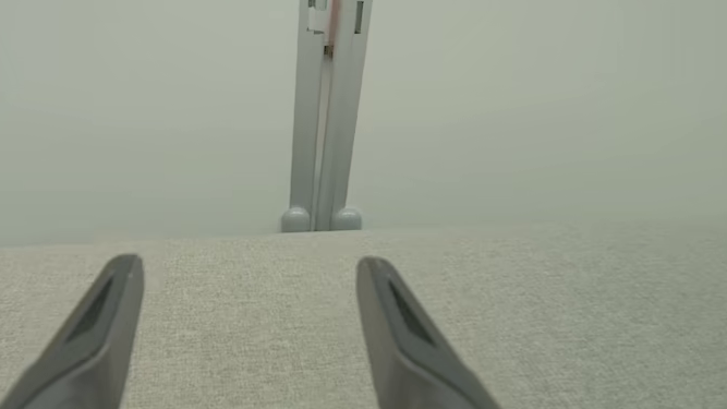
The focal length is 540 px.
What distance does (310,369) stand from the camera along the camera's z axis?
26.3cm

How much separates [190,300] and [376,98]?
43.1 cm

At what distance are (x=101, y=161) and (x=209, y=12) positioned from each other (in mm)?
217

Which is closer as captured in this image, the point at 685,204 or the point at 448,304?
the point at 448,304

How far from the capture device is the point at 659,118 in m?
0.80

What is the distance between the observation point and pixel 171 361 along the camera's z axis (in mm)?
252

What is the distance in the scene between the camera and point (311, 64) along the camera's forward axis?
640mm

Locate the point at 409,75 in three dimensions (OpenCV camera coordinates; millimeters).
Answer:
(50, -151, 673)

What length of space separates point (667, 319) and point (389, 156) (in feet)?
1.34

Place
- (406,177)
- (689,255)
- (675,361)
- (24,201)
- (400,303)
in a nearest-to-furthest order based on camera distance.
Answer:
(400,303) → (675,361) → (689,255) → (24,201) → (406,177)

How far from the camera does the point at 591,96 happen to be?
0.76 meters

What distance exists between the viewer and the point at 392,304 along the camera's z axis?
94 millimetres

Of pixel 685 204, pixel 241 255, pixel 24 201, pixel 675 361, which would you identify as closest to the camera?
pixel 675 361

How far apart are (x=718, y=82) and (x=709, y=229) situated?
0.40 m

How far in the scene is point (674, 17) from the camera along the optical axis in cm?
74.2

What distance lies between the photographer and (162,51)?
578 mm

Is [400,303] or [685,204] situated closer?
[400,303]

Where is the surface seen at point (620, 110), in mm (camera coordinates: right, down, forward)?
(320, -117, 780)

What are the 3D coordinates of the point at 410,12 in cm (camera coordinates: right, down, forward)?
(4.9, -21.4, 64.1)

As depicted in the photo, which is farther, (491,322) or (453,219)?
(453,219)

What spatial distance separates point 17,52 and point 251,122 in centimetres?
27.5

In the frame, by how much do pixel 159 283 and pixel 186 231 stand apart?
0.38 m

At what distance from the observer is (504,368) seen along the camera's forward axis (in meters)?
0.29
